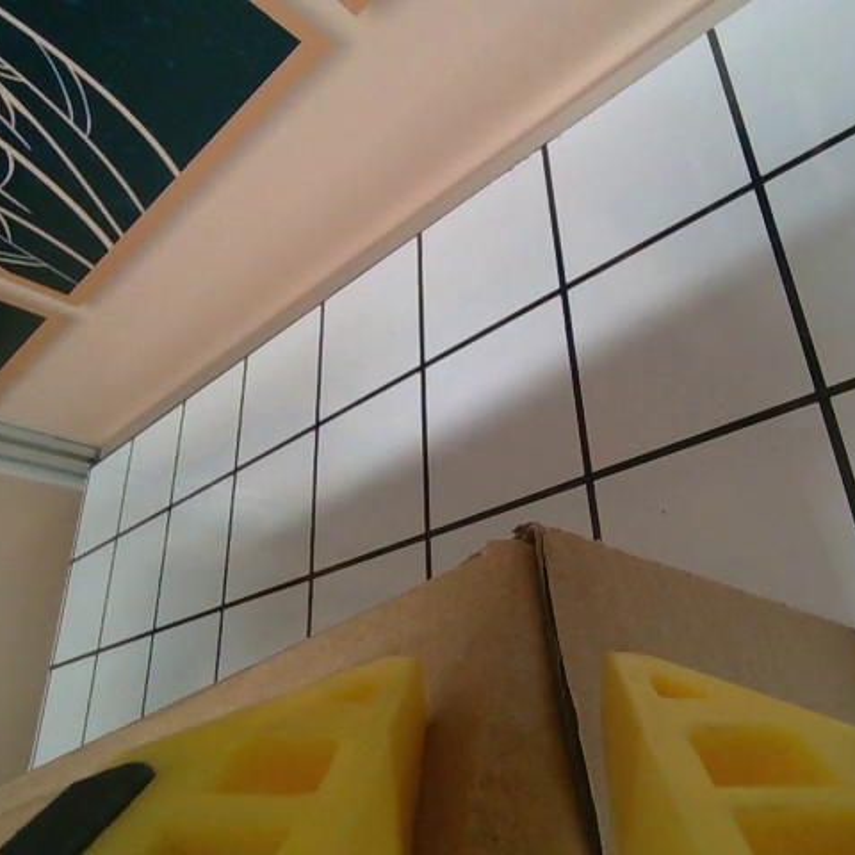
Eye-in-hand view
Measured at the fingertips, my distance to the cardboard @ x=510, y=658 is 0.2 in.
